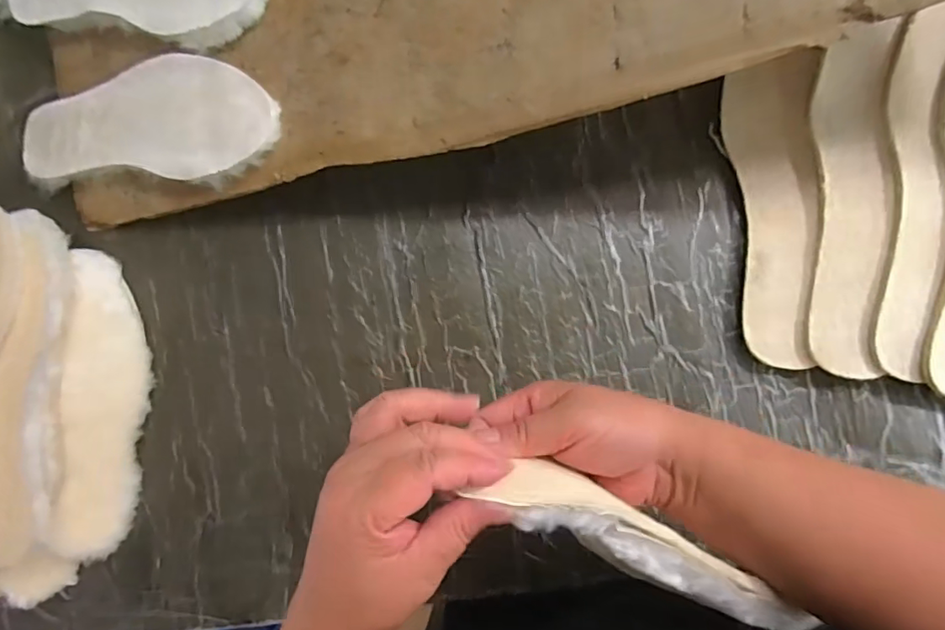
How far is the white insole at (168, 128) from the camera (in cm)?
45.7
